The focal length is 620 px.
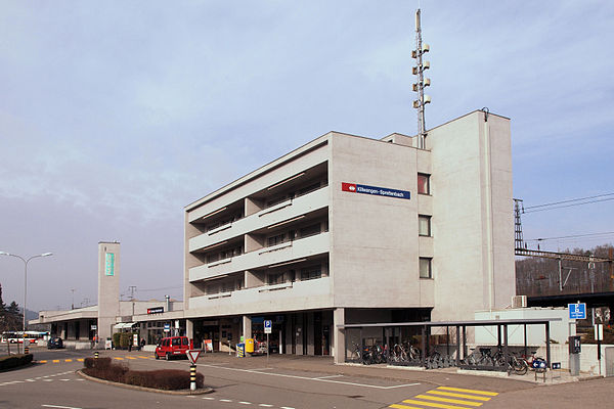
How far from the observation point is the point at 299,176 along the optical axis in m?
43.3

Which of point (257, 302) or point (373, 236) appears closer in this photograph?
point (373, 236)

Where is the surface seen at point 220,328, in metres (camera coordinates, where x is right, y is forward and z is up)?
(-8.62, 61.41, -12.39)

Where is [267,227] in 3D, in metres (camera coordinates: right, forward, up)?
(-3.02, 47.25, -1.77)

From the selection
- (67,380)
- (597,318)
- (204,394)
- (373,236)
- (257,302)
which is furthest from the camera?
(597,318)

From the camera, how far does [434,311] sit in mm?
41656

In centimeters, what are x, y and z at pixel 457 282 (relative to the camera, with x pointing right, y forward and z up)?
(974, 3975, -505)

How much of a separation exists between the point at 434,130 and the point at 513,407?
26.9 meters

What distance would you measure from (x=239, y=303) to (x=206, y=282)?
13.5 metres

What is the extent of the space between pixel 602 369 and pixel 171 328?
47.8m

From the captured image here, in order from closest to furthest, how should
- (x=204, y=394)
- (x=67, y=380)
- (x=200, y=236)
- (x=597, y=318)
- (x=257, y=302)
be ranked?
(x=204, y=394) < (x=67, y=380) < (x=257, y=302) < (x=200, y=236) < (x=597, y=318)

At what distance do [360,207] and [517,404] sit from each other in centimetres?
2139

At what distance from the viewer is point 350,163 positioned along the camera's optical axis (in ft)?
129

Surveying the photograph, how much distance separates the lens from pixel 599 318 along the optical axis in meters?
75.3

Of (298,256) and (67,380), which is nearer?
(67,380)

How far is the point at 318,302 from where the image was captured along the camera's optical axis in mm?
39188

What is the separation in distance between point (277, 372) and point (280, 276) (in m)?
16.5

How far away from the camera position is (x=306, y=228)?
46.1 metres

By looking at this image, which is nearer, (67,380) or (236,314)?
(67,380)

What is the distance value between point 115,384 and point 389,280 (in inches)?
760

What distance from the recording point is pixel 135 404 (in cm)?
1945

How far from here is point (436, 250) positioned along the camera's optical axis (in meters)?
41.9

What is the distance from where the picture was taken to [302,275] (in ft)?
154
